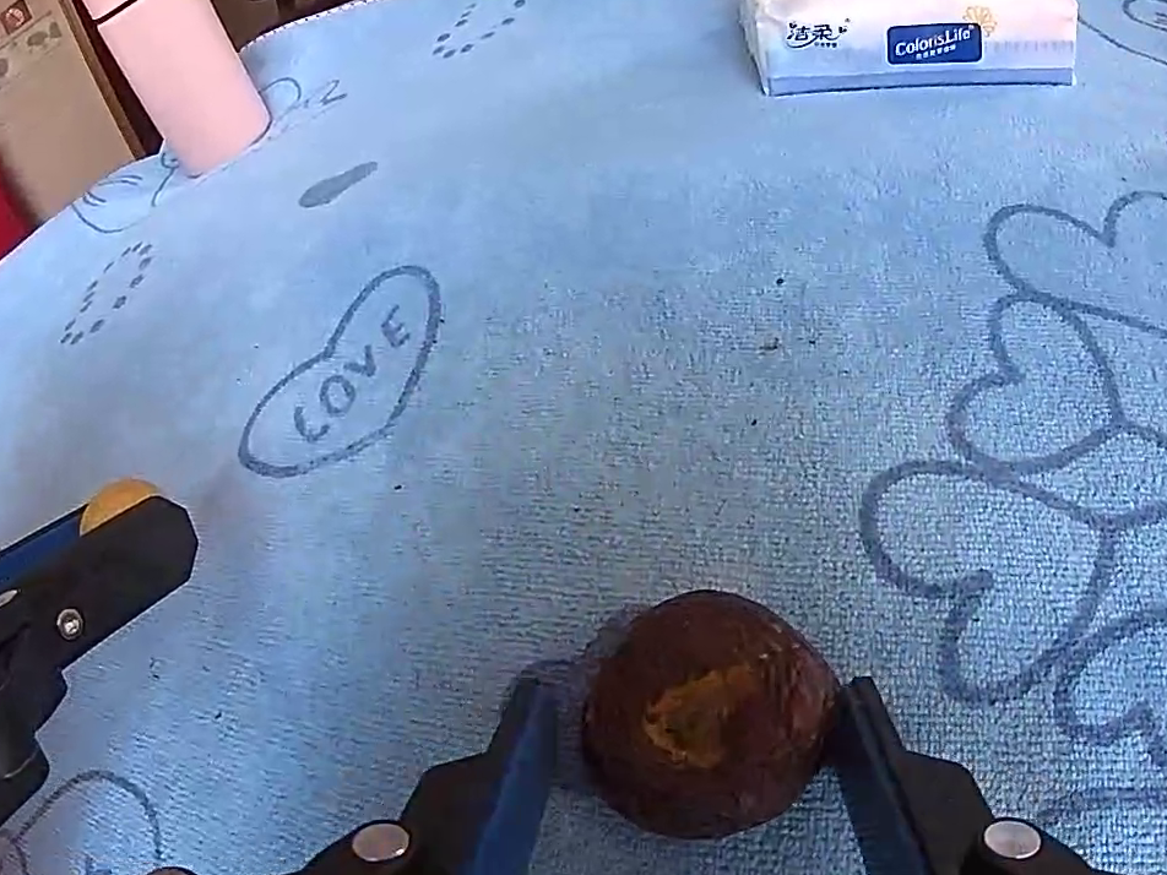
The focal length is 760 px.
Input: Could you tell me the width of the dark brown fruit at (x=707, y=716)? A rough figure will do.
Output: About 4 centimetres, judging by the image.
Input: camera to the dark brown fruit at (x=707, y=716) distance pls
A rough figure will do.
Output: The dark brown fruit at (x=707, y=716) sits about 11 centimetres away.
